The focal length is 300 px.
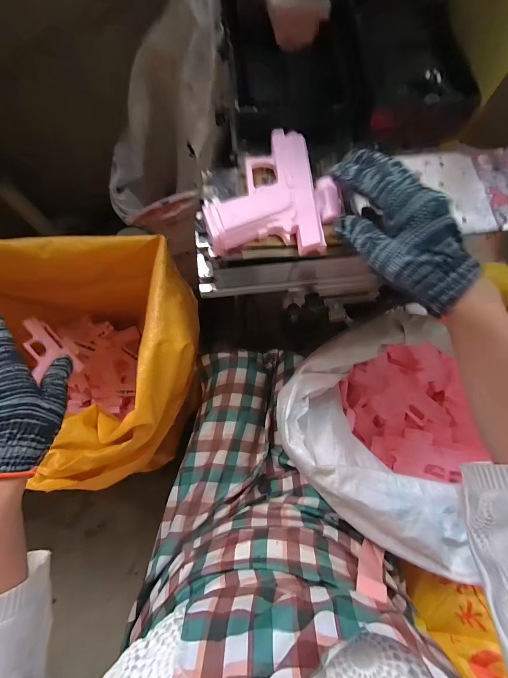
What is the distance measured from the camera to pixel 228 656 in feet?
0.707

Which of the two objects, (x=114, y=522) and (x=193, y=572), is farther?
(x=114, y=522)

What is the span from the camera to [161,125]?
2.140ft

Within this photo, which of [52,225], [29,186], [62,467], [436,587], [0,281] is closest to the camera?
[62,467]

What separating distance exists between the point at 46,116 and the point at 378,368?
1.273 meters

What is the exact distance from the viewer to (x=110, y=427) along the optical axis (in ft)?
1.590

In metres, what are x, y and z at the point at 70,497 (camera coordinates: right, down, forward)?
(-0.601, 0.519, 0.975)

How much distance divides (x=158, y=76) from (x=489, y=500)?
0.836 metres

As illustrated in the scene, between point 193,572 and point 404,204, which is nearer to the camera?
point 404,204

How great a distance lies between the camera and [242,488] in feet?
1.473

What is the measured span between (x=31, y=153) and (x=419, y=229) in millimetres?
1216

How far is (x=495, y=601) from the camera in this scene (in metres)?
0.242

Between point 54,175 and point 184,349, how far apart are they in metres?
0.981

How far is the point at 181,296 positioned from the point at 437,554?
0.489 m

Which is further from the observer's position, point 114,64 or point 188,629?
point 114,64

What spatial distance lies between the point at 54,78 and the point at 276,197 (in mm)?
1194

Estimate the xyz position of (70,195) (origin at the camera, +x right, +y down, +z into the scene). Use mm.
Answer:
(-653, -509, 1058)

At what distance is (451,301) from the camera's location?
222mm

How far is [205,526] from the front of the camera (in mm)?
423

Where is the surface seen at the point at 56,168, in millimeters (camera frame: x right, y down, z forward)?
(-670, -576, 1008)

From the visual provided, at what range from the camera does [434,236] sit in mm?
216

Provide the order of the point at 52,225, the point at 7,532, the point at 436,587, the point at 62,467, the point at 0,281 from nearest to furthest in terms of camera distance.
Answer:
1. the point at 7,532
2. the point at 62,467
3. the point at 436,587
4. the point at 0,281
5. the point at 52,225

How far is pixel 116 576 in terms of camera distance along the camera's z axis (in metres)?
1.016
